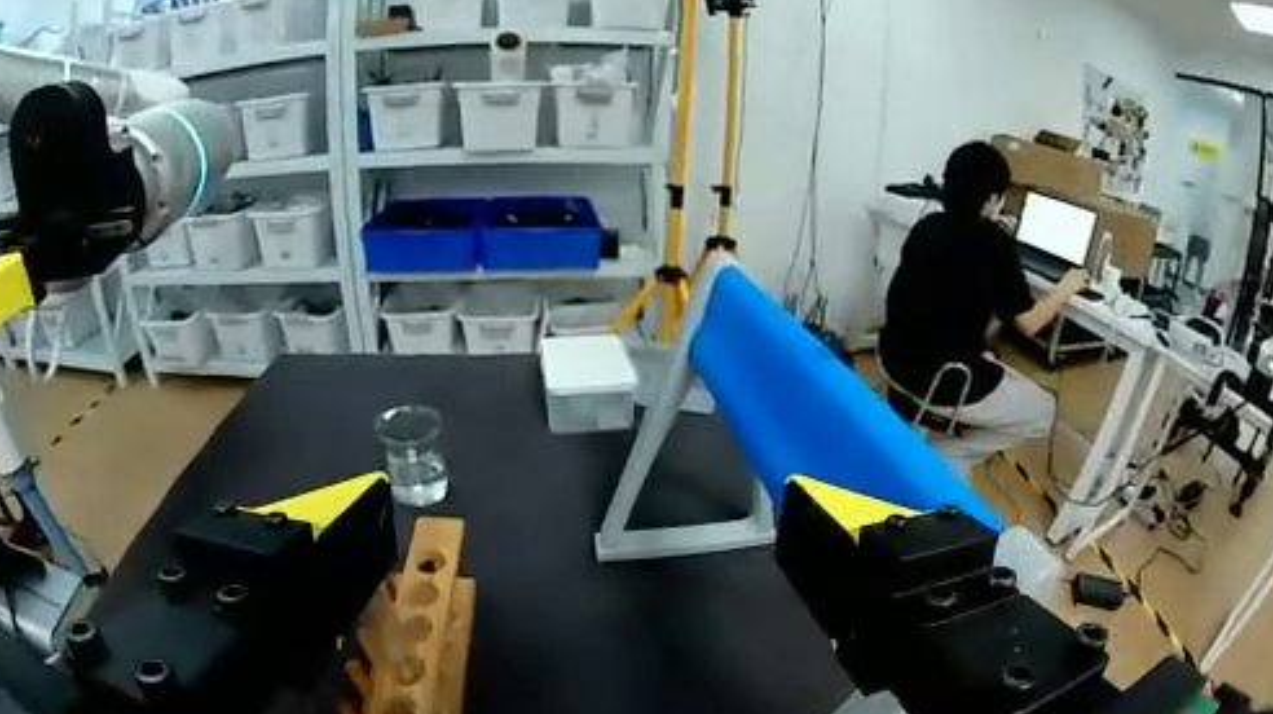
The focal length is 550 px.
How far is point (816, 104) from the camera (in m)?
2.361
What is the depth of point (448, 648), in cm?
28.3
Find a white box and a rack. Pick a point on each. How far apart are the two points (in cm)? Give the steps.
White box: pixel (591, 373), depth ≈ 63.3 cm
Rack: pixel (407, 684), depth ≈ 23.5 cm
Offset across the image ≈ 16.2 cm
Depth offset = 63.3 − 23.5 = 39.8 cm
Distance = √(offset across the image² + depth offset²) = √(16.2² + 39.8²) = 43.0 cm
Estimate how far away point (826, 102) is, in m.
2.374
